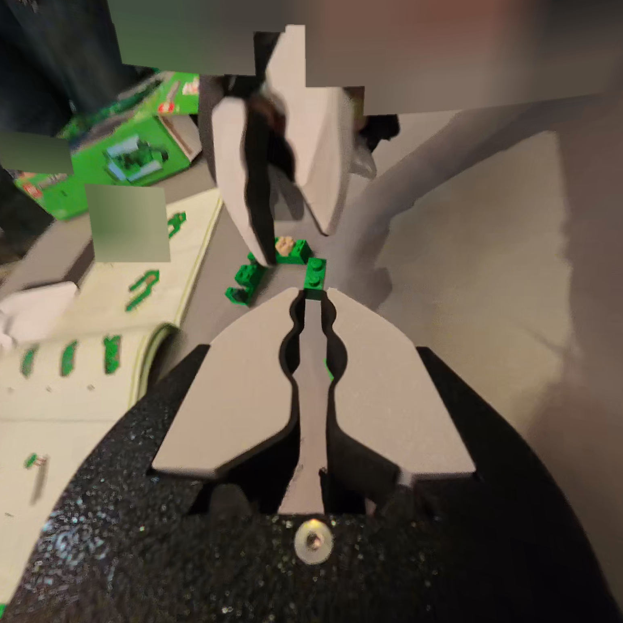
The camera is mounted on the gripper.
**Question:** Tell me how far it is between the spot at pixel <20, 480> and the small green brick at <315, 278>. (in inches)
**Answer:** approximately 11.5 inches

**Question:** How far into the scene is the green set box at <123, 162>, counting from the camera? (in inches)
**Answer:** approximately 18.2 inches

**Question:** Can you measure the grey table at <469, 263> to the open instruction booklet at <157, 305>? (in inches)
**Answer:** approximately 10.7 inches

